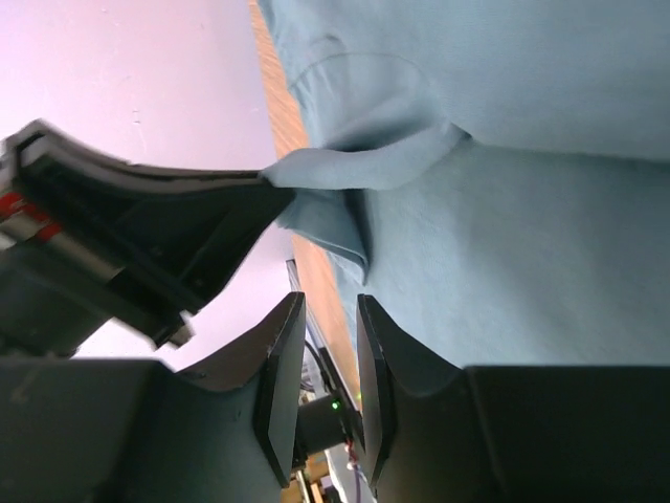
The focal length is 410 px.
The real-world distance between the point at (384, 478) and the point at (267, 40) is approximately 17.2in.
The camera sees the point at (384, 478) at a depth of 3.1in.
Relative to the camera, the point at (73, 48) sits at a depth of 19.4in.
In this image, the depth of the point at (267, 40) is roughly 16.6in.
Measured from the camera, the point at (283, 162) is 8.1in away.
